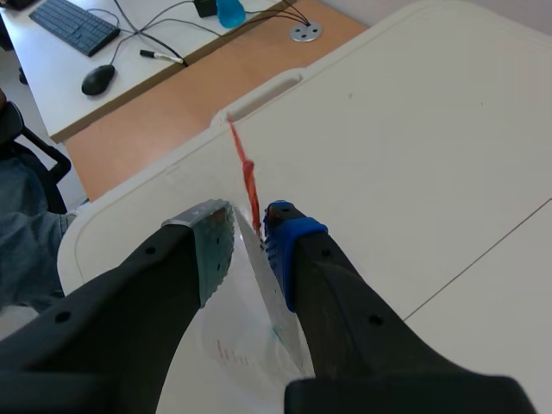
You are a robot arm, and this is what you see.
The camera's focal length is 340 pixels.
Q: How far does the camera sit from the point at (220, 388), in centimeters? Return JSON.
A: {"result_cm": 24.4}
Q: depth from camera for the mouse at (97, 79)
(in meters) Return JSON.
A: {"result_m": 0.807}
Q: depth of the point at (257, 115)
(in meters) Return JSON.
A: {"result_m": 0.373}
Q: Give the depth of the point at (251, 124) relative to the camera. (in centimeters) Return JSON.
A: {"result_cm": 36.8}
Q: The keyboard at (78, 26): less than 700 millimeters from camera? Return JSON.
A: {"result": false}
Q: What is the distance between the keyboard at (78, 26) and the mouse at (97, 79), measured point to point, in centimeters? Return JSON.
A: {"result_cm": 31.1}
